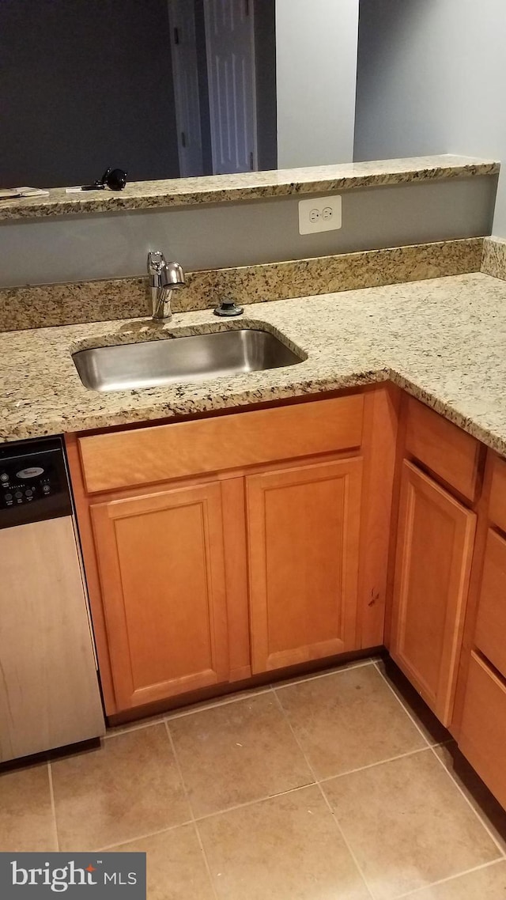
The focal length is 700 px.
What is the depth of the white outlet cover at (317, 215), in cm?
189.5
